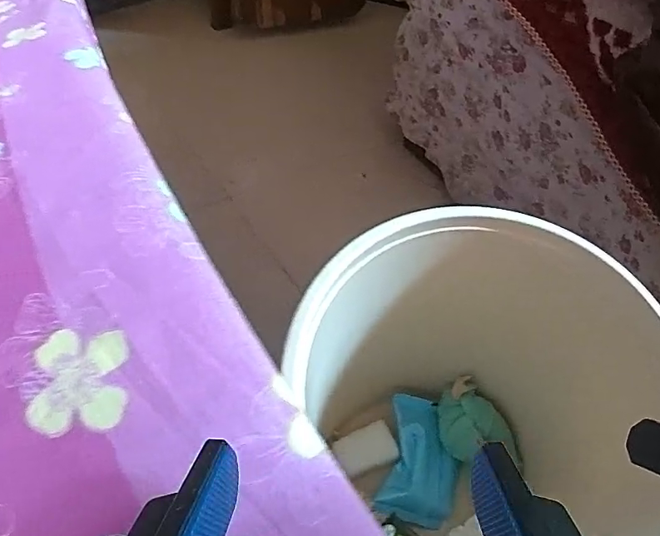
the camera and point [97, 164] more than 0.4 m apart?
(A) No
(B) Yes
A
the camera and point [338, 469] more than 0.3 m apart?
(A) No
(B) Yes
A
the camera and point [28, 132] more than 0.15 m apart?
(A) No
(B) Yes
B
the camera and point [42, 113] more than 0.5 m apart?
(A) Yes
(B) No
B
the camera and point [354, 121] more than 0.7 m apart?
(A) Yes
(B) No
A
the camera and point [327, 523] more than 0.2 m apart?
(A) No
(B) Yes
A
